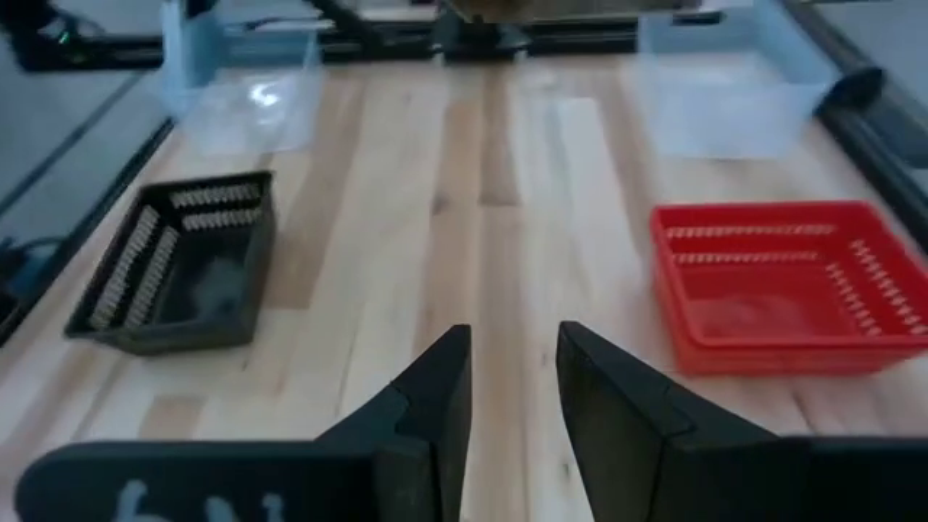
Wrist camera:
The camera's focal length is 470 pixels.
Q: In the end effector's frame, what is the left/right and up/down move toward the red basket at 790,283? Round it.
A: Move 9 in to the right and 3 in down.
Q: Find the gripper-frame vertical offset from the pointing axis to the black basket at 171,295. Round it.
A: It's 4 in down.
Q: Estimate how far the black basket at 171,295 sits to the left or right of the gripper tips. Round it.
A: Approximately 10 in to the left.
